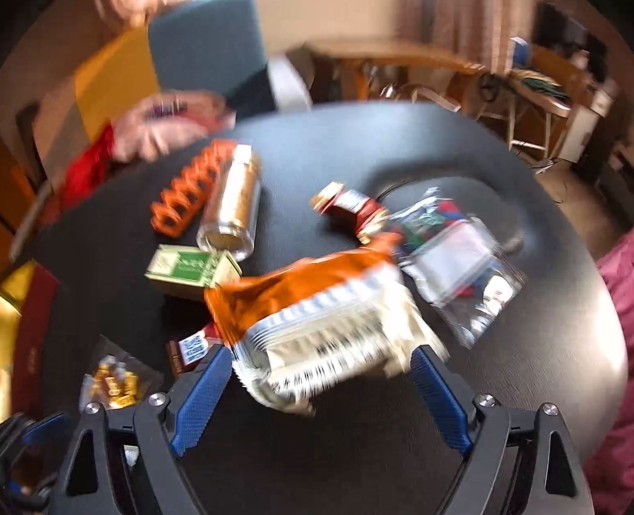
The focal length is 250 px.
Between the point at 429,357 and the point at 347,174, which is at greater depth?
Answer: the point at 347,174
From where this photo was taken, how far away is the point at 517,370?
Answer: 5.1 in
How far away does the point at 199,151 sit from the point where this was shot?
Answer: 13.0 in
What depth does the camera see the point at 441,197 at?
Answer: 8.0 in
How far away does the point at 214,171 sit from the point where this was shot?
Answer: 10.1 in
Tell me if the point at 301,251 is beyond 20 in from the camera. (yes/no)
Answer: no
